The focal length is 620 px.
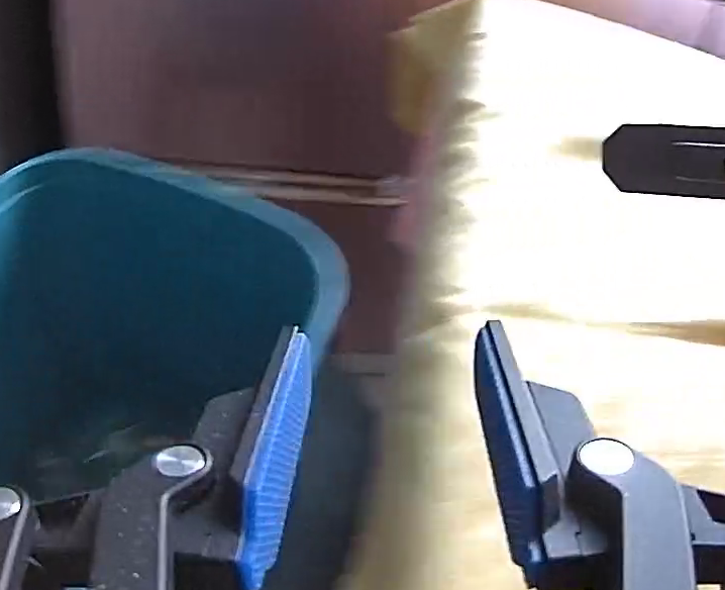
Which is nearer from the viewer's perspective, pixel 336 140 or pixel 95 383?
pixel 95 383

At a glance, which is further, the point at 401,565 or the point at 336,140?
the point at 336,140

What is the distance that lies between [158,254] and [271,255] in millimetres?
65

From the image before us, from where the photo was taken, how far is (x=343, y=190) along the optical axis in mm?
711

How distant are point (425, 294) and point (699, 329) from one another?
0.336 ft

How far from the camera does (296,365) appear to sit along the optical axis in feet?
0.353

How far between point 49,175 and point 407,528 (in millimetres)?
256

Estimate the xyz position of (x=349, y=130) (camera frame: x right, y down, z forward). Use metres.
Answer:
(-0.014, -0.178, 0.659)

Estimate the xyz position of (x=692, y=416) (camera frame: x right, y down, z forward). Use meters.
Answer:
(0.104, 0.043, 0.178)

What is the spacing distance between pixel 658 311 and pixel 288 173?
54.4 centimetres

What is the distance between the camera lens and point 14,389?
12.23 inches

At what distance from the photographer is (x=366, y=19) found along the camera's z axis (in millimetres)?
565

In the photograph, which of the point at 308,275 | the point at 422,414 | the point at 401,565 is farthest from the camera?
the point at 308,275

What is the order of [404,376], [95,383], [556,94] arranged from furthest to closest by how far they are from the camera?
[95,383]
[556,94]
[404,376]

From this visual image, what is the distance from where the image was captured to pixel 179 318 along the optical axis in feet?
1.105

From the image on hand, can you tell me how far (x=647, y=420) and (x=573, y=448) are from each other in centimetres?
10.6

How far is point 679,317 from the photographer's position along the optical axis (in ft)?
0.679

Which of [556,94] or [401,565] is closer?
[401,565]

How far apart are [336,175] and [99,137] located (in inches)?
10.97

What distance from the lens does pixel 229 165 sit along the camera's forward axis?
68.3 centimetres

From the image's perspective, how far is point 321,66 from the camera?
599 millimetres

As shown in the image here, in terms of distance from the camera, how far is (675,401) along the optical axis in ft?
0.599

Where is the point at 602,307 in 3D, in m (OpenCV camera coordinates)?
(0.083, 0.006, 0.206)
